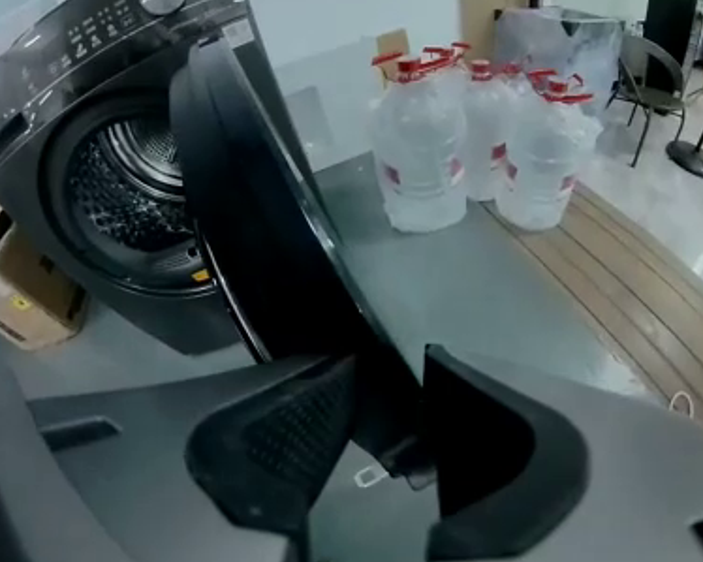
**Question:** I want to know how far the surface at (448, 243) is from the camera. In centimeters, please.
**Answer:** Depth: 87.3 centimeters.

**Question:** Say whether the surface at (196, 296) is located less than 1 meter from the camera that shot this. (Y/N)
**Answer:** Y

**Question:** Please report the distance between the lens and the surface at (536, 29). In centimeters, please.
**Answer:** 79.1 centimeters or so.

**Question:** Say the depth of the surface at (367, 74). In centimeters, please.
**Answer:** 96.9 centimeters or so.

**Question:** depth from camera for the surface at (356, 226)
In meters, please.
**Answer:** The surface at (356, 226) sits about 1.007 meters away.

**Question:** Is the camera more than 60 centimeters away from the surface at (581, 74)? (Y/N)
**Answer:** Y

